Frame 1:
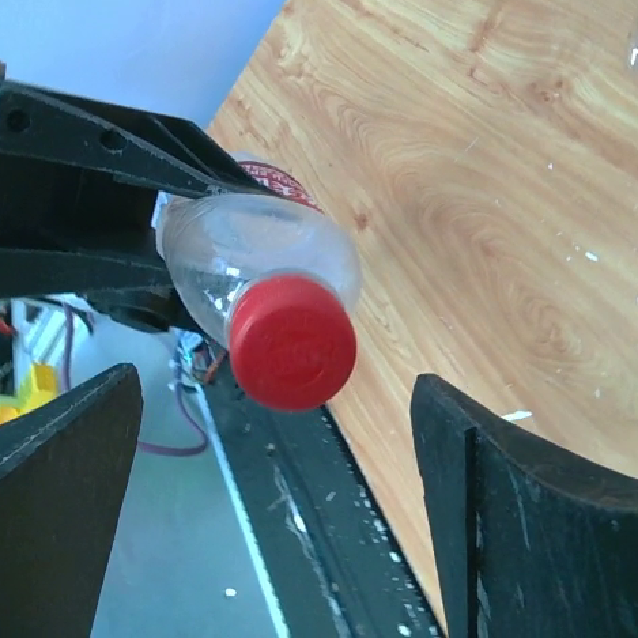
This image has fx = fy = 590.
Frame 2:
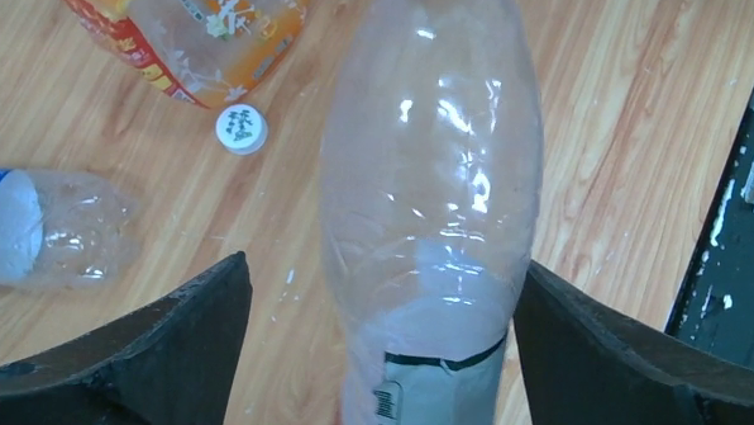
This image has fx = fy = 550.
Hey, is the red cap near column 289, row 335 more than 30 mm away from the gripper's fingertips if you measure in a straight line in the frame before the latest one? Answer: no
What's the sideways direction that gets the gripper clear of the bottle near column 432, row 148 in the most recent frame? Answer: left
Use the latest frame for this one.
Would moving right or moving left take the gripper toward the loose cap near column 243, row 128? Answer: left
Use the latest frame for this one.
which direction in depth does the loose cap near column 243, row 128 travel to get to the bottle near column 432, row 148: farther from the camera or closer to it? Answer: closer
